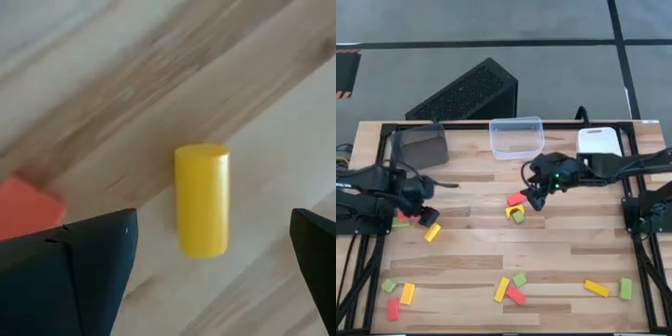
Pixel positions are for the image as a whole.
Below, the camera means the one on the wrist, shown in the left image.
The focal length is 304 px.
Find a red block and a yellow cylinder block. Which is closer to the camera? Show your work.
Red block: pixel (10, 210), depth ≈ 13.3 cm
Yellow cylinder block: pixel (200, 198), depth ≈ 16.2 cm
Compare the depths: 13.3 < 16.2
Answer: red block
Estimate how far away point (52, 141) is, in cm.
15.6
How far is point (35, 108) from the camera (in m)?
0.148
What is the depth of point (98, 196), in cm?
17.2
